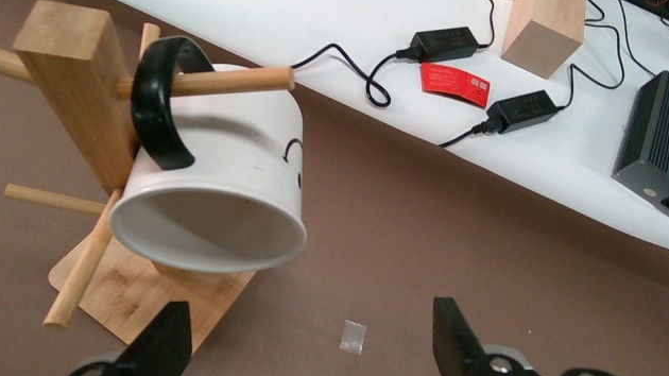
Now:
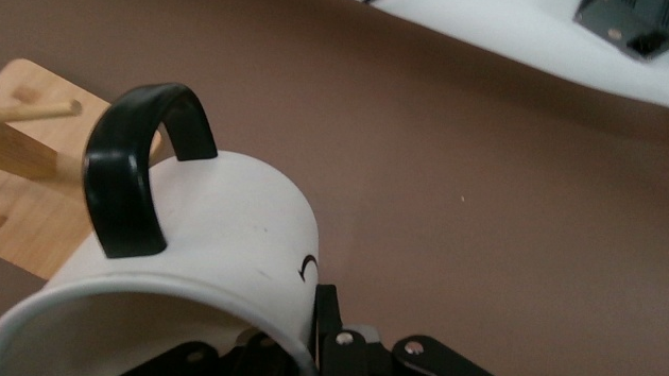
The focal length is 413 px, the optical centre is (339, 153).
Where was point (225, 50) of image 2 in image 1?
[329, 176]
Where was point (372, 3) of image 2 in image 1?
[446, 148]
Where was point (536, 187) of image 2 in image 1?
[597, 327]
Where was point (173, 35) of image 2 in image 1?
hidden
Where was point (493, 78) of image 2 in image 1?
[550, 221]
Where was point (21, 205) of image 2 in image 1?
[152, 296]
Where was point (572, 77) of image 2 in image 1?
[617, 226]
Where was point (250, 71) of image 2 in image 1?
[348, 196]
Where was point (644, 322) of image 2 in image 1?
out of view
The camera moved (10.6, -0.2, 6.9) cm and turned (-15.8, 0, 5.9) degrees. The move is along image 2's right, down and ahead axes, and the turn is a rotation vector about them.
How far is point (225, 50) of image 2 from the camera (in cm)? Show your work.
Same point in image 1: (329, 176)
Lens distortion: small
With the camera's turn undone = (329, 176) rotated by (15.8, 0, -5.9) degrees = (325, 62)
Disparity in x = 325 - 225 = 100 px
Pixels from centre = 325 - 339 = -14 px
Depth = (focal length * move right - pixels from centre * move ahead) / disparity = (413 * 10.6 - (-14) * 6.9) / 100 = (4377.8 - (-96.6)) / 100 = 4474.4 / 100 = 44.7 cm
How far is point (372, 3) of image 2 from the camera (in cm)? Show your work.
Same point in image 1: (446, 148)
Lens distortion: small
With the camera's turn undone = (446, 148) rotated by (15.8, 0, -5.9) degrees = (444, 19)
Disparity in x = 444 - 372 = 72 px
Pixels from centre = 444 - 339 = 105 px
Depth = (focal length * move right - pixels from centre * move ahead) / disparity = (413 * 10.6 - 105 * 6.9) / 72 = (4377.8 - 724.5) / 72 = 3653.3 / 72 = 50.7 cm
